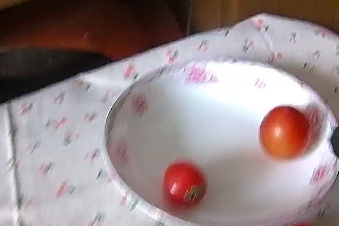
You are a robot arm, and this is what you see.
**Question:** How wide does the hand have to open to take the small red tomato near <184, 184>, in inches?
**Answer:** 1.1 inches

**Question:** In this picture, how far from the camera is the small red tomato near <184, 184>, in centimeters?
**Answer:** 23.5 centimeters

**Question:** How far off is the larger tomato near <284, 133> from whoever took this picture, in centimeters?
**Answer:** 24.6 centimeters

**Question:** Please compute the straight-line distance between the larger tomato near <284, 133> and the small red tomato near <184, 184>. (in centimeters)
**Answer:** 8.6 centimeters

